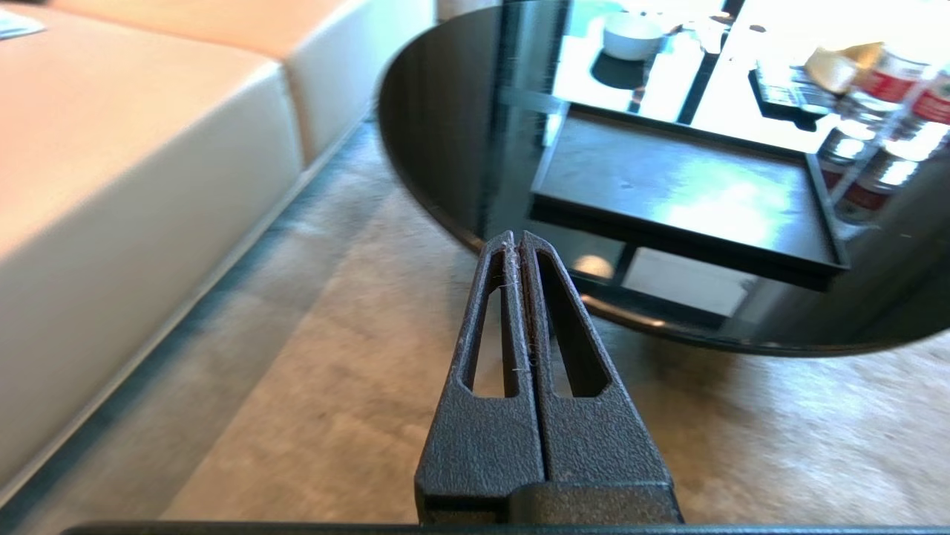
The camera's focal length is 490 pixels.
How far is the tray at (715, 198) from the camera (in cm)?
59.3
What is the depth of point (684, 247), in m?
0.558
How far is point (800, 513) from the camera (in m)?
0.784
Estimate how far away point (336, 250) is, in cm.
114.8
